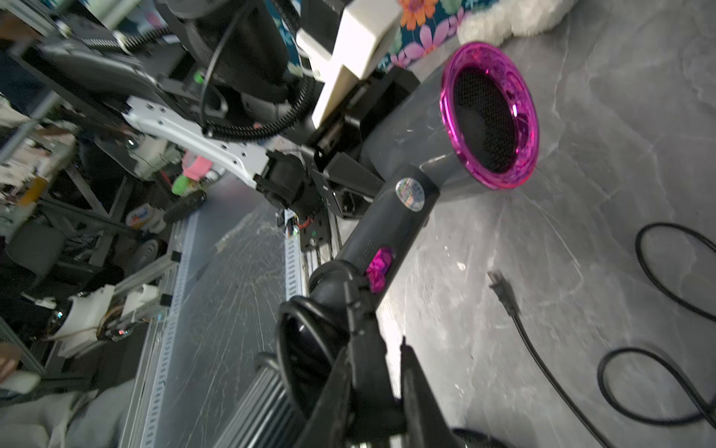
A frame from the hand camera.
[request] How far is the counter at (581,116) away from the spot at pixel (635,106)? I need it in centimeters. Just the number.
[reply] 6.2
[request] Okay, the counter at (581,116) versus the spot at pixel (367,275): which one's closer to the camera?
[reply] spot at pixel (367,275)
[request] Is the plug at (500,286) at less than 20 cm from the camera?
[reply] No
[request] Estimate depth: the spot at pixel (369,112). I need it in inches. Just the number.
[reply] 7.6
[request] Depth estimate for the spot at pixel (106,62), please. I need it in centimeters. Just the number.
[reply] 26.0
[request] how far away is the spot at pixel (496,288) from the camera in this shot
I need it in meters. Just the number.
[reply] 0.346
